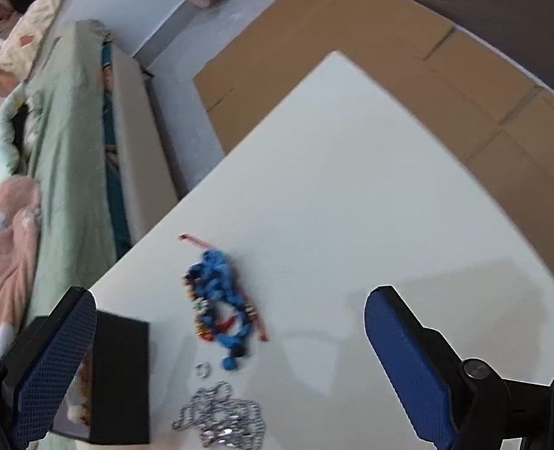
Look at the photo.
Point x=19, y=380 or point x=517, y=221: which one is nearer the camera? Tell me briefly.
It looks like point x=19, y=380 is nearer.

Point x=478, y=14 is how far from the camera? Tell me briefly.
Looks like 0.582 m.

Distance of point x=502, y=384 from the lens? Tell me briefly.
Point x=502, y=384 sits about 0.071 m away.

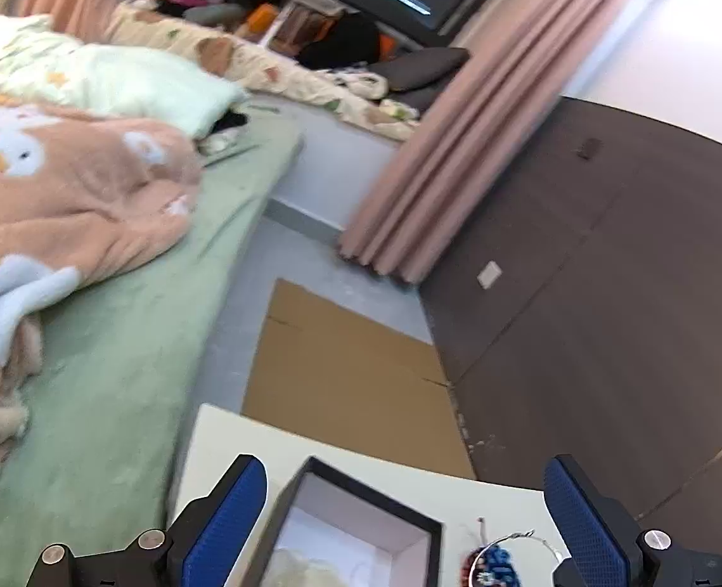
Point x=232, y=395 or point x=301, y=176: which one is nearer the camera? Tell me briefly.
It looks like point x=232, y=395 is nearer.

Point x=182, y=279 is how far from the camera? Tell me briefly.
Looks like 0.394 m.

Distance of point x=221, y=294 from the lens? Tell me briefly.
Point x=221, y=294 sits about 0.431 m away.

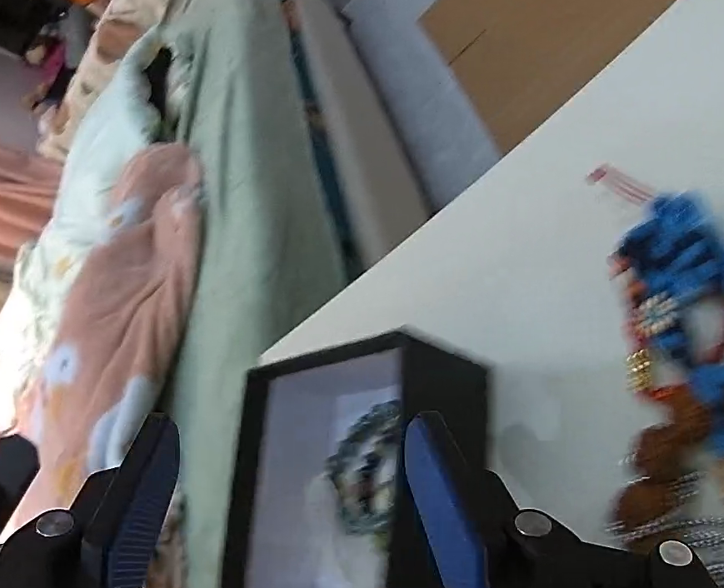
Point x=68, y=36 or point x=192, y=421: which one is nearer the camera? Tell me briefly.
It looks like point x=192, y=421 is nearer.

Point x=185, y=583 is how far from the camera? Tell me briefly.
Looks like 0.330 m.

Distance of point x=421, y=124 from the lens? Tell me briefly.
Point x=421, y=124 sits about 1.024 m away.

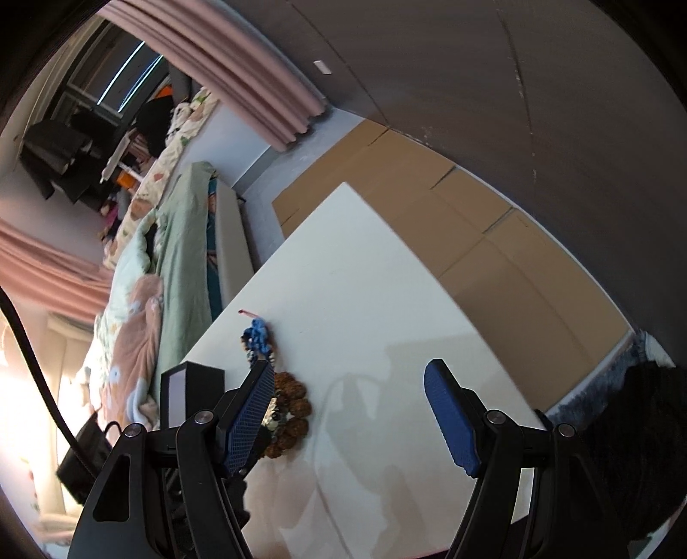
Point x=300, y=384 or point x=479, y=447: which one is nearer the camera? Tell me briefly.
It looks like point x=479, y=447 is nearer.

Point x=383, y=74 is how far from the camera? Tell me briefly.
Looks like 0.584 m.

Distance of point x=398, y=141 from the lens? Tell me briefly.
Point x=398, y=141 sits about 0.921 m away.

